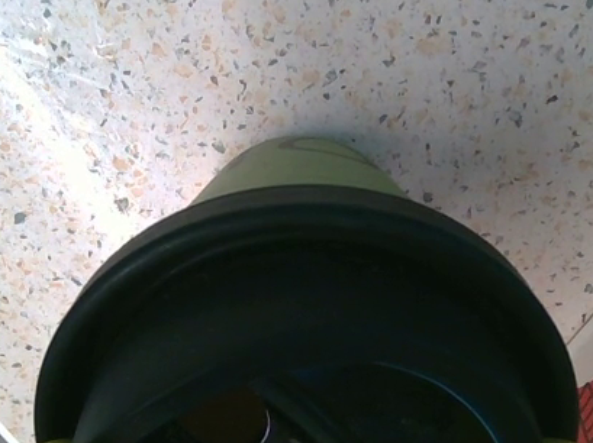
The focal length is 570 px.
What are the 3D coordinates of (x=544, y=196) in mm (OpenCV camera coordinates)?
(83, -8, 190)

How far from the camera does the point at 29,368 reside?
0.697 feet

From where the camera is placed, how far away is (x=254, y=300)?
71 millimetres

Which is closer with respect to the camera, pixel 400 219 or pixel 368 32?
pixel 400 219

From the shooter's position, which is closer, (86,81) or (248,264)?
(248,264)

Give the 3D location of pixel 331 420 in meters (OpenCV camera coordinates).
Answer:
(0.005, 0.027, 0.074)

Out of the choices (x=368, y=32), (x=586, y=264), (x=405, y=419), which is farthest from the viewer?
(x=586, y=264)

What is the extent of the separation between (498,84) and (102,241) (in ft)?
0.454

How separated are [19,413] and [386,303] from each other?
203mm

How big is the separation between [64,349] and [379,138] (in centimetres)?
12.6

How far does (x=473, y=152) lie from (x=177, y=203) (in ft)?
0.321

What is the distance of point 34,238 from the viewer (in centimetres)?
19.4

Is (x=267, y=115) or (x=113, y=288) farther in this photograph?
(x=267, y=115)

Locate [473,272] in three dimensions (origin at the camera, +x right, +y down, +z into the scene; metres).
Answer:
(0.024, 0.007, 0.078)

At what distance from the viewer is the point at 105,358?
8.1 cm

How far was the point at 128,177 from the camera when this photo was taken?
0.186 metres

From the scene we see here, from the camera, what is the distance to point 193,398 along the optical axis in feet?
0.217

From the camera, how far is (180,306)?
0.247 feet

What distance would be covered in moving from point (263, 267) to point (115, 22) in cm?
12.4

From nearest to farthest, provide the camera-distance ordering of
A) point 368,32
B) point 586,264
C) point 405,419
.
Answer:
point 405,419 < point 368,32 < point 586,264

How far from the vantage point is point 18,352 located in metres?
0.210

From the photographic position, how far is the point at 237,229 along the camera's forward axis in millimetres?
76
